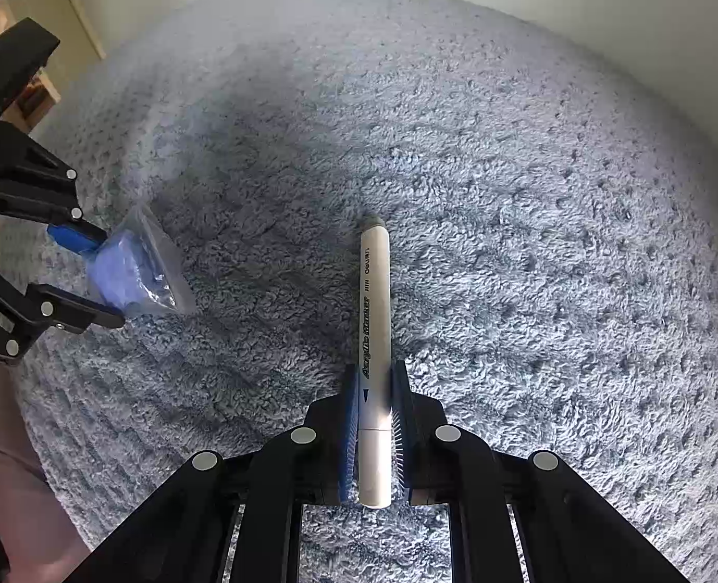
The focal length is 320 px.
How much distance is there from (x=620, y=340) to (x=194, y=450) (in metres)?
0.214

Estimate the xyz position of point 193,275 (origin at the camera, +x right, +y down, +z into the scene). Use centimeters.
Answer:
(-8.8, -0.9, 15.4)

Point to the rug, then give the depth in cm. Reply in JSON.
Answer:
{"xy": [552, 216], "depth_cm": 15.0}

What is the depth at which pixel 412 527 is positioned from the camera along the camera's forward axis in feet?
0.335

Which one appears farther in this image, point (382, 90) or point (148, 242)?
point (382, 90)

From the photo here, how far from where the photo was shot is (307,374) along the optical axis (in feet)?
0.430

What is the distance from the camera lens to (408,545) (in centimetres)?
9.9

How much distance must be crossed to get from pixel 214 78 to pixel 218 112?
0.076 meters

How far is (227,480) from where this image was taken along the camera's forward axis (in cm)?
6.5

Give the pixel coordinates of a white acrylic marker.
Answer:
(374, 289)

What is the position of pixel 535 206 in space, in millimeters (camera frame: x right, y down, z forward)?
(96, -47, 152)

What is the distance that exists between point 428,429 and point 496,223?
0.113 meters

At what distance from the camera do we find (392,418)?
0.113 m

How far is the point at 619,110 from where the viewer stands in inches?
7.48

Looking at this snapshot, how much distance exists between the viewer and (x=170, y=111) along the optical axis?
8.94 inches

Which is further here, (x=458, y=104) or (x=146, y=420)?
(x=458, y=104)

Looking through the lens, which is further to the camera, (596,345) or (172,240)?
(172,240)

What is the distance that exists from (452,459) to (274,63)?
0.323 metres

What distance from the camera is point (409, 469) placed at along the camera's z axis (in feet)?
0.230
